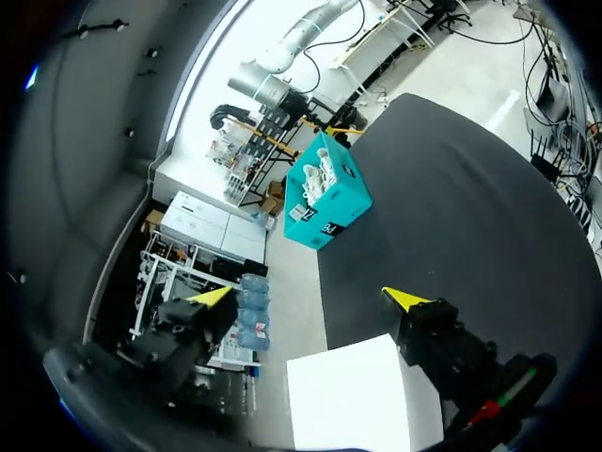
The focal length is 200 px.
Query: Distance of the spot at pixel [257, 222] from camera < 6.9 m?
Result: Yep
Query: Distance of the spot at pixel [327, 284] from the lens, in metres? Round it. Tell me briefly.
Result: The depth of the spot at pixel [327, 284] is 0.63 m.
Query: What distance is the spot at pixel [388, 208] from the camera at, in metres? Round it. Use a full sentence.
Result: Along the camera's viewing axis, the spot at pixel [388, 208] is 0.54 m out.
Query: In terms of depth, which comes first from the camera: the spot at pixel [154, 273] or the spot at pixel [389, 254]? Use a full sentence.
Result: Measured from the camera, the closer of the spot at pixel [154, 273] and the spot at pixel [389, 254] is the spot at pixel [389, 254].
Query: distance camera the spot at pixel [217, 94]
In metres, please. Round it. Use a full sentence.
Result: The camera sees the spot at pixel [217, 94] at a depth of 2.59 m.
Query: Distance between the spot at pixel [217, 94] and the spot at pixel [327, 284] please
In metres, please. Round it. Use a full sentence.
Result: A straight line from the spot at pixel [217, 94] to the spot at pixel [327, 284] would be 3.42 m long.
